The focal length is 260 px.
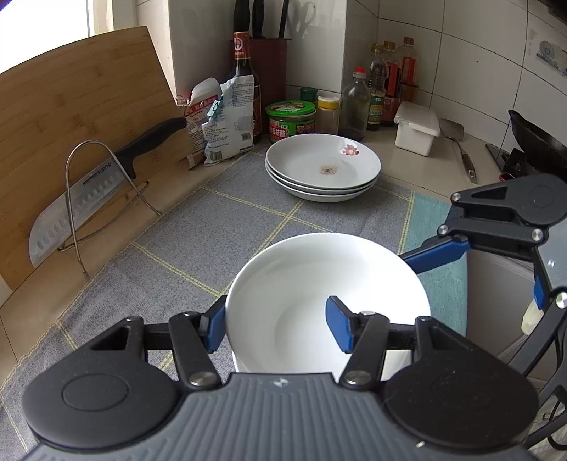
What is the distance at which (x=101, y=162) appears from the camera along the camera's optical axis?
0.871 ft

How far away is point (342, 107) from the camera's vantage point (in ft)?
1.691

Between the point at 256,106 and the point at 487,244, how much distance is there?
47.3cm

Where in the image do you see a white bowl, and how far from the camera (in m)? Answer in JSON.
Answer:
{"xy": [319, 284], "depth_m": 0.174}

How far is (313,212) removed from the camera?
360 millimetres

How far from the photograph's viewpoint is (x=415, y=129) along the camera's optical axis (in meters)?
0.491

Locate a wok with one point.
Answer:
(539, 142)

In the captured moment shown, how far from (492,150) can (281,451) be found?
95.3cm

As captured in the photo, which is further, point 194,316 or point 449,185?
point 449,185

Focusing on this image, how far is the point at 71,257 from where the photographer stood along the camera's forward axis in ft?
0.942

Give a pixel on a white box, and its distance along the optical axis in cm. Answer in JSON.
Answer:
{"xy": [416, 128], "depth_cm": 48.1}

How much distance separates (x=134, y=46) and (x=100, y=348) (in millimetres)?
417

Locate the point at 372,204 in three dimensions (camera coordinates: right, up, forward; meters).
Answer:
(0.135, 0.048, 0.376)

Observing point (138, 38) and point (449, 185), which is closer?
point (138, 38)

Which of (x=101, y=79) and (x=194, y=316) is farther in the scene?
(x=101, y=79)

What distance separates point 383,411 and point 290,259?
5.03 inches

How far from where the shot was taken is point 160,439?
0.110 feet

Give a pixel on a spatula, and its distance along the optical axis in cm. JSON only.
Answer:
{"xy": [461, 149], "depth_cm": 54.5}

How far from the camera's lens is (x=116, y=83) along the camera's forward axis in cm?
26.8

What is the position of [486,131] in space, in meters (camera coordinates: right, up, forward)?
(0.732, 0.377, 0.675)

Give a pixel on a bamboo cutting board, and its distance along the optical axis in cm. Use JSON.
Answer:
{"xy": [78, 117], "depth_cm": 23.4}

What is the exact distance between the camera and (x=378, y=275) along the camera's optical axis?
15.8 cm

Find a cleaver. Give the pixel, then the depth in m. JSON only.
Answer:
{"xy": [85, 202], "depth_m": 0.253}
